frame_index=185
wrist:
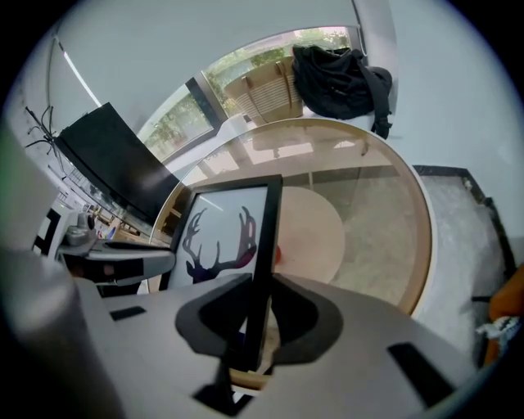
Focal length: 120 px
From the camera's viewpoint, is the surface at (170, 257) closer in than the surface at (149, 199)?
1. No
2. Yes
2
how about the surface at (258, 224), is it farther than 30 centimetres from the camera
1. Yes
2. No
2
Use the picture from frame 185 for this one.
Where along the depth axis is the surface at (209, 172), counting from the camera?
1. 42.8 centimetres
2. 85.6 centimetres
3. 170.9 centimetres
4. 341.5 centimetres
1
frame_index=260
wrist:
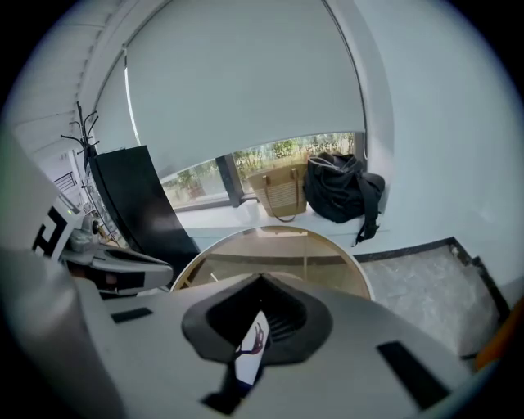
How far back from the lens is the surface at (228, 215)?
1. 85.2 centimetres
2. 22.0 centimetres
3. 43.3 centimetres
1
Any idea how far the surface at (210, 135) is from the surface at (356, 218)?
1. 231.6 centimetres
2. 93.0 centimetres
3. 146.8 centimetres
2
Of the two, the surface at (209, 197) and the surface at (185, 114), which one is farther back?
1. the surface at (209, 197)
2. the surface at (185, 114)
1
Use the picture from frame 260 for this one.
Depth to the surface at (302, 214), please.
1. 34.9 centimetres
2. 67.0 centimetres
2
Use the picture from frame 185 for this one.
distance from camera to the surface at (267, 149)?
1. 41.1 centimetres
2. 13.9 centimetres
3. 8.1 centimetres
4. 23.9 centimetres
1
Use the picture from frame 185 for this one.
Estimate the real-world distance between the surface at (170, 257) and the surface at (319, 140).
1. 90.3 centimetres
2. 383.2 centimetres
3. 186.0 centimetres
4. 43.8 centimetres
4
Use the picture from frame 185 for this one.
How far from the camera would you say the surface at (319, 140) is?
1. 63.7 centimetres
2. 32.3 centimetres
2
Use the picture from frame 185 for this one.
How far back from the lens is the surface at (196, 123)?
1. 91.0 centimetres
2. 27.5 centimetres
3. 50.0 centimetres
1
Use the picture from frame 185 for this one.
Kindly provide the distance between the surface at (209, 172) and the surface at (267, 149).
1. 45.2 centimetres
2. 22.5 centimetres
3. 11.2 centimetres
2
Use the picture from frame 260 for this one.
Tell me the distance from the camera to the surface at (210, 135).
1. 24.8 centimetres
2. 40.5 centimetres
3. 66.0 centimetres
3
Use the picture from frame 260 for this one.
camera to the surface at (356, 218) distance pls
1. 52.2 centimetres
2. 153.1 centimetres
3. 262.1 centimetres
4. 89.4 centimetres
1
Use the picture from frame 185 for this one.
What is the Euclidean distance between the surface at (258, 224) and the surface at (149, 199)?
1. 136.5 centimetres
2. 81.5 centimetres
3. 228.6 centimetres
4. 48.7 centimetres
2
